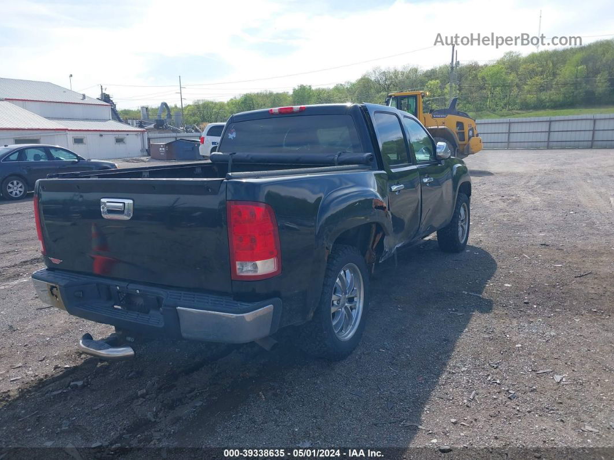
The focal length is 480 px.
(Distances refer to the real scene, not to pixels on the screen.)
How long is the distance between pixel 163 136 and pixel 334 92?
3571cm

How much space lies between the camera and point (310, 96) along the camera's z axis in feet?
253

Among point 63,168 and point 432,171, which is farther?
point 63,168

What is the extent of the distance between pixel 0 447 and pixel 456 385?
2.86m

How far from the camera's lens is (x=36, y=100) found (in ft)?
132

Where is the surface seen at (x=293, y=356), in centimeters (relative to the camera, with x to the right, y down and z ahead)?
(-10, 101, 379)

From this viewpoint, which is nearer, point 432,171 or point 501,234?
point 432,171

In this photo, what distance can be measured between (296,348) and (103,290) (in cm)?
152

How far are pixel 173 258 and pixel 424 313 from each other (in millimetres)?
2624

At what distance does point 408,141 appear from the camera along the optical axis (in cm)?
504

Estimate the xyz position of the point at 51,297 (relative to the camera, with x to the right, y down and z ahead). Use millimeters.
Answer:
(-1849, 491, 3455)

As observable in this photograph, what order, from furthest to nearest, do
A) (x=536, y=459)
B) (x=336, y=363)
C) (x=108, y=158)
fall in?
(x=108, y=158) > (x=336, y=363) > (x=536, y=459)

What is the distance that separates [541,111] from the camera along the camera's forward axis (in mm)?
58750

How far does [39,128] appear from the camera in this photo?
31.3 metres

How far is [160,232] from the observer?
9.73 feet

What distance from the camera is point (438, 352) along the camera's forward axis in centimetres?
381

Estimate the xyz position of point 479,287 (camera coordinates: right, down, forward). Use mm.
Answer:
(1927, 639, 5316)

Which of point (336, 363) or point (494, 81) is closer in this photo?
point (336, 363)

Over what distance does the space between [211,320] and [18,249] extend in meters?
6.18

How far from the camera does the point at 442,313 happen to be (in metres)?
4.58

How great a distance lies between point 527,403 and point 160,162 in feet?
101

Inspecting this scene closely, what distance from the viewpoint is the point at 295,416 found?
2996mm

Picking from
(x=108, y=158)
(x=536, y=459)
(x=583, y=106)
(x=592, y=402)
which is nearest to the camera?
(x=536, y=459)
